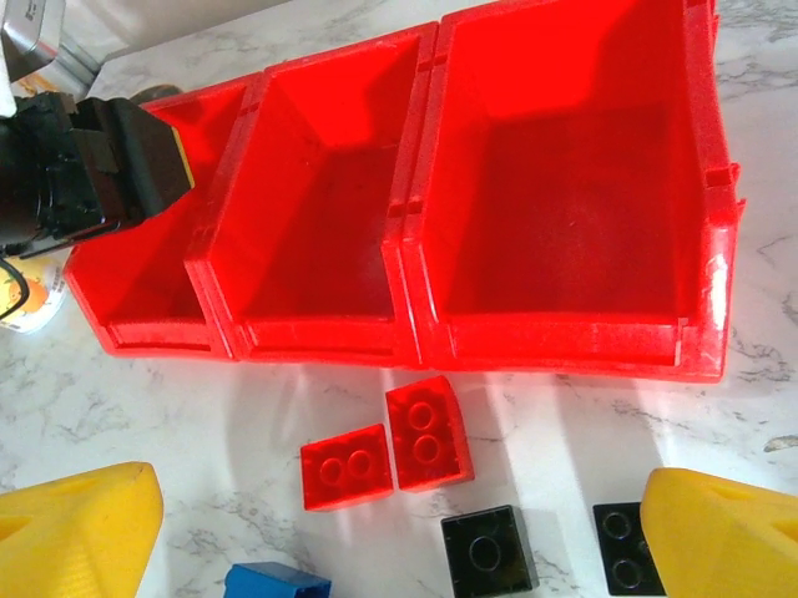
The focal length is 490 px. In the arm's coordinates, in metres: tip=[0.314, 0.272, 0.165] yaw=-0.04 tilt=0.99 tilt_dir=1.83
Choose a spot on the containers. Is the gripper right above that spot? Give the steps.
Containers: at (574, 343)
Spot straight below the gripper: (546, 535)
Gap right in the picture ≈ 0.028 m
Gap up in the picture ≈ 0.069 m
Picture right, in the arm's axes = (cos(yaw), sin(yaw)) = (cos(-0.04), sin(-0.04)) = (0.999, -0.040)
Picture up, in the arm's axes = (-sin(yaw), cos(yaw)) = (0.040, 0.999)
Move = gap right × picture right + gap up × picture up = 0.028 × (0.999, -0.040) + 0.069 × (0.040, 0.999) = (0.031, 0.068) m
New position = tip + move = (0.314, 0.272) + (0.031, 0.068) = (0.345, 0.340) m
Length of the move = √(0.031² + 0.068²) = 0.075 m
Lined up (within 0.02 m)? 0.075 ≥ 0.02, so no
